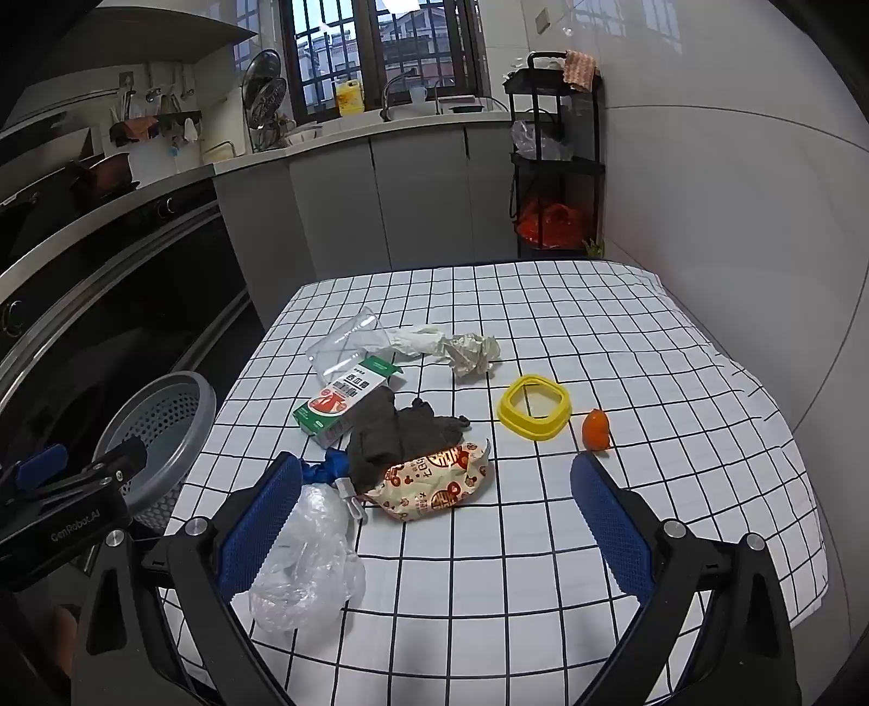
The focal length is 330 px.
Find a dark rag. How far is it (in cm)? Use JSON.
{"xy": [387, 437], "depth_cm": 28.7}
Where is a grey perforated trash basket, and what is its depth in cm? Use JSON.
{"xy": [170, 413], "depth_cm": 45.8}
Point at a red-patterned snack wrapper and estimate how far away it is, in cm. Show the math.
Position in the image: (414, 489)
Opposite edges: (423, 457), (440, 509)
Size in the image = sqrt((440 - 423)^2 + (509 - 457)^2) = 55 px
Physical size: about 4.4 cm
Distance = focal length * physical size / size in the image = 330 * 4.4 / 55 = 26.4 cm
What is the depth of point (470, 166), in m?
1.081
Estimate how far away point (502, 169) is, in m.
1.077
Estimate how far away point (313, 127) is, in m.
1.256
